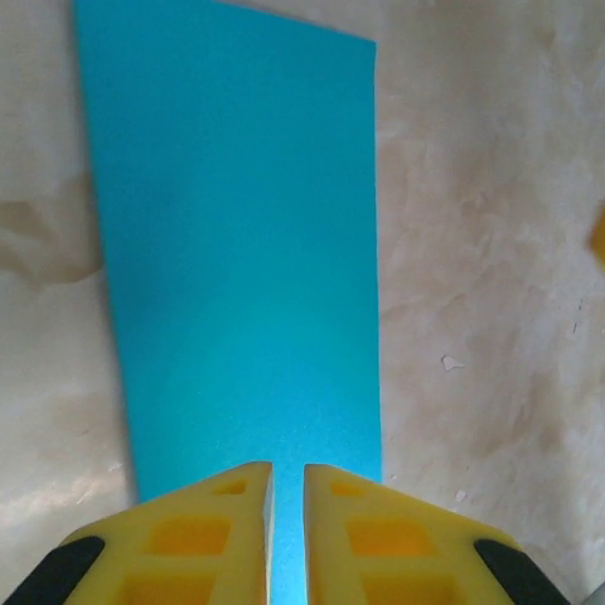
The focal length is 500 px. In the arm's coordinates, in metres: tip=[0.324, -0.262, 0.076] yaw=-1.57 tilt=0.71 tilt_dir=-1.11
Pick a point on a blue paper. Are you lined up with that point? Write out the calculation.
Blue paper: at (231, 116)
Where the gripper would land if it went straight down: (159, 399)
Offset right in the picture: about 0.023 m
Offset up in the picture: about 0.080 m
Picture right, in the arm's axes = (cos(yaw), sin(yaw)) = (cos(-1.57), sin(-1.57)) = (0.001, -1.000)
Picture up, in the arm's axes = (-sin(yaw), cos(yaw)) = (1.000, 0.001)
Move = offset right * picture right + offset up * picture up = 0.023 * (0.001, -1.000) + 0.080 * (1.000, 0.001) = (0.080, -0.023) m
New position = tip + move = (0.324, -0.262) + (0.080, -0.023) = (0.404, -0.285) m
Distance to move = sqrt(0.080^2 + (-0.023)^2) = 0.083 m
Lined up (within 0.02 m)? 0.083 >= 0.02, so no
